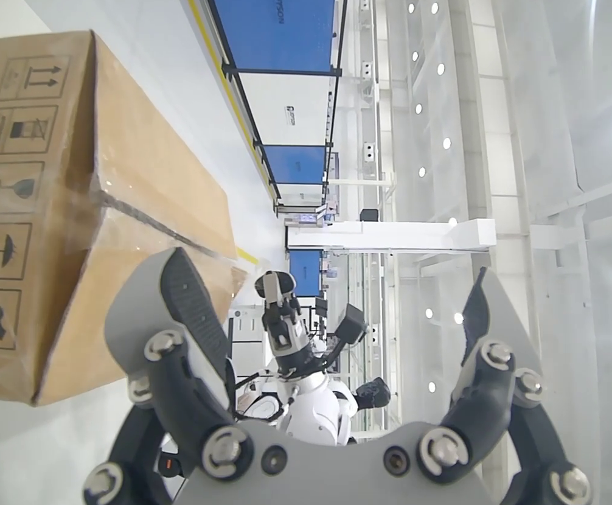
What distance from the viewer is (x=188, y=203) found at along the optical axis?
1.097 feet

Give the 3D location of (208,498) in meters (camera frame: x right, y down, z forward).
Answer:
(-0.018, 0.046, 0.054)

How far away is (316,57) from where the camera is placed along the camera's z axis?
272.1 cm

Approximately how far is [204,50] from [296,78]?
948mm

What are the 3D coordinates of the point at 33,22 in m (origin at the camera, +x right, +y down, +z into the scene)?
(-0.297, -0.248, 0.312)

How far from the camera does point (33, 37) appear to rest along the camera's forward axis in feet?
0.643

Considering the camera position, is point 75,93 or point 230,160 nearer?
point 75,93

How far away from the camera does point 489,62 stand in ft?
15.009

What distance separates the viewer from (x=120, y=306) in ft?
0.296

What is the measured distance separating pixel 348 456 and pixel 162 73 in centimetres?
227.5

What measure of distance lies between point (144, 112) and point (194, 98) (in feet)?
7.970

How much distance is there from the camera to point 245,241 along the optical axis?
397.8 cm

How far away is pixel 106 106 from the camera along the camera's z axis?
0.205 metres

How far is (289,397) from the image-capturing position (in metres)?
0.420

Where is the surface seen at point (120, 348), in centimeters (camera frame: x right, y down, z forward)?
(-5.2, 2.7, 8.4)

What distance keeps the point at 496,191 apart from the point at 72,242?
18.092 ft

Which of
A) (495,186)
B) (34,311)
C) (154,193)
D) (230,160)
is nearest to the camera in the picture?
(34,311)

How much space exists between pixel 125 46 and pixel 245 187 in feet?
7.899

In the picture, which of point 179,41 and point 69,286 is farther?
point 179,41

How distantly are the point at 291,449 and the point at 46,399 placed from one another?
0.588ft

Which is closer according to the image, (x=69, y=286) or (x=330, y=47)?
(x=69, y=286)

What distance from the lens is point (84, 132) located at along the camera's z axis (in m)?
0.195

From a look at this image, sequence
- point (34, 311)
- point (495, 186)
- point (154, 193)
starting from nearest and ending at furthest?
point (34, 311) → point (154, 193) → point (495, 186)
